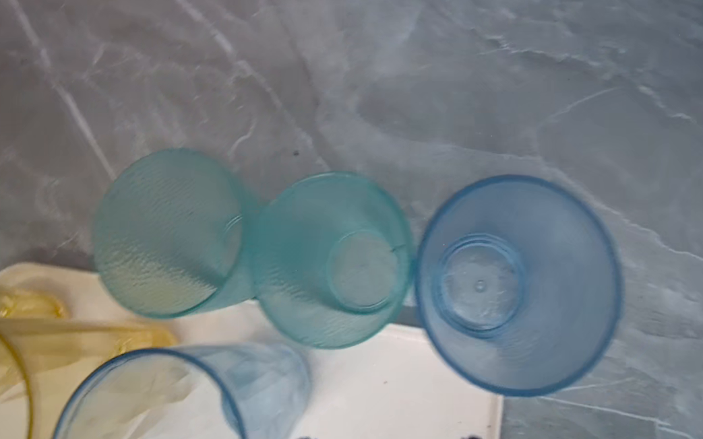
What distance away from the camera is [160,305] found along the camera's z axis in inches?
9.21

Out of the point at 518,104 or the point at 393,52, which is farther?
the point at 393,52

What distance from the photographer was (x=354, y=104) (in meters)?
0.350

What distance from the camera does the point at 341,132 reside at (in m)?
0.349

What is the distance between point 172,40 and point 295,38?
103 mm

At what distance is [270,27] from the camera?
14.65 inches

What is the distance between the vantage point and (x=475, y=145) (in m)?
0.330

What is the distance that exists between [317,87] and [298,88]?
0.015m

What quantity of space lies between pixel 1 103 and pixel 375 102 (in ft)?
1.027

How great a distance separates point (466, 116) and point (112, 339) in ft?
0.878

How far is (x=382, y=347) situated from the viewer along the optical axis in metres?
0.318

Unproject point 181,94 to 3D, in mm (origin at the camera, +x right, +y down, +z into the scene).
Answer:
(-134, -95, 377)

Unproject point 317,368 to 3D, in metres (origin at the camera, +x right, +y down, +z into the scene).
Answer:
(-0.022, 0.097, 0.325)

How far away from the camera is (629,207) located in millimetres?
304

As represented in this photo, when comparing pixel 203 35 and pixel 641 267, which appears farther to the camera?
pixel 203 35

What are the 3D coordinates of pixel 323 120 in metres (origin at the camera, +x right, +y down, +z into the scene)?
(-0.020, -0.073, 0.353)

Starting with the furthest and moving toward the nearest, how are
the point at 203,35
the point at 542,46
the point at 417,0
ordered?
the point at 203,35, the point at 417,0, the point at 542,46

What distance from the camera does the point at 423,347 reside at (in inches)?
12.33

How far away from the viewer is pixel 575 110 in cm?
32.0

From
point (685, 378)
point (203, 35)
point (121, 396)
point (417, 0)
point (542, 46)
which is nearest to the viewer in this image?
point (121, 396)

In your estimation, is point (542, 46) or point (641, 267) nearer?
point (641, 267)

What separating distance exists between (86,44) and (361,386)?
13.52 inches

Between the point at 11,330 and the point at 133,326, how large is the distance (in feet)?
0.369
